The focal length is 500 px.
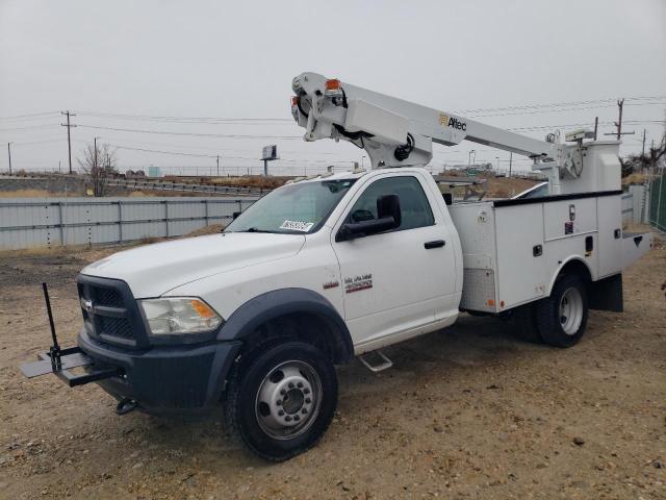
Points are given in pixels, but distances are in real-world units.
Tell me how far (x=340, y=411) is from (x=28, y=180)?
202ft

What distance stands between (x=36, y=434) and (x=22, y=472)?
0.60 m

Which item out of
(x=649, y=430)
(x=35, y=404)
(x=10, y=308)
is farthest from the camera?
(x=10, y=308)

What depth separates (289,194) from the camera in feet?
15.5

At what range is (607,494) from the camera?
2908 millimetres

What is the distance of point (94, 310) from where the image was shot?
136 inches

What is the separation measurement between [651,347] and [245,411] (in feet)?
15.7

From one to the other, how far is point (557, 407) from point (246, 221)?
3140 millimetres

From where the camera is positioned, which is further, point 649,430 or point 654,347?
point 654,347

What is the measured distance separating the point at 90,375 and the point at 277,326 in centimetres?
125

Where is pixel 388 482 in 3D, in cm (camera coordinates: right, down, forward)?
(35, 146, 313)

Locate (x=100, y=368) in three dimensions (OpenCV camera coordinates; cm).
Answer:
(-156, 79, 334)

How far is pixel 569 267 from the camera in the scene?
5.72 meters

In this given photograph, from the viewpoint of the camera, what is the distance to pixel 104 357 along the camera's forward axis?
3.24 meters

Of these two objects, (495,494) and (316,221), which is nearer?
(495,494)

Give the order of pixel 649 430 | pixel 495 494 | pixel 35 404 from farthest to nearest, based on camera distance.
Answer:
pixel 35 404, pixel 649 430, pixel 495 494

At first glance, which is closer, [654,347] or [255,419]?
[255,419]

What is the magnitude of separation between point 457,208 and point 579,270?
1996 millimetres

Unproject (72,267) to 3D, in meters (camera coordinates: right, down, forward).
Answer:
(-7.52, 0.50, 14.41)

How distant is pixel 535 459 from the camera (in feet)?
10.9

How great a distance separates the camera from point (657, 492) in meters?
2.90

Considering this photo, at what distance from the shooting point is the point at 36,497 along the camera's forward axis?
3.19 meters

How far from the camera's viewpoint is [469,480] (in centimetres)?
312
